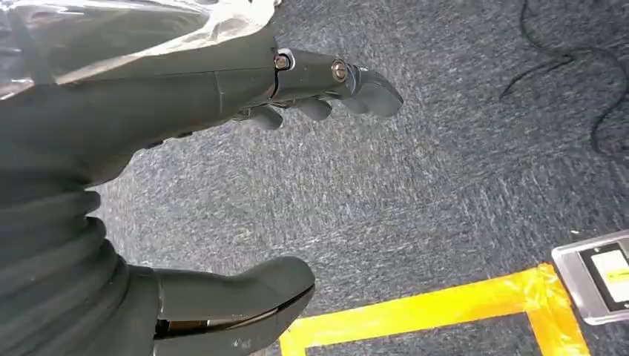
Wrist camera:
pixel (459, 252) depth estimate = 45.0 centimetres.
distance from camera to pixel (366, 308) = 49.3 centimetres.
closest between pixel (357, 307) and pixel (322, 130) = Pixel (357, 307).
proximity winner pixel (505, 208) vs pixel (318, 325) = Pixel (505, 208).
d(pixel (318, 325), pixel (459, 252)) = 25.4 centimetres.
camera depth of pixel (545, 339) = 39.0 centimetres.
